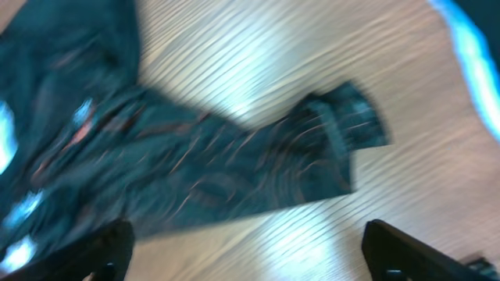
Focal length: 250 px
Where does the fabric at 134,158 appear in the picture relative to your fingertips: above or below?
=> above
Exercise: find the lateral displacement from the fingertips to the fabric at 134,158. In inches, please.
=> left by 6.7 inches
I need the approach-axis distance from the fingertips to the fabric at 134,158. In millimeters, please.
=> 258 millimeters
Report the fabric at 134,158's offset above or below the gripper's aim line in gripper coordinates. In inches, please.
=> down by 4.4 inches
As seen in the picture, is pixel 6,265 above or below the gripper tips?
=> below
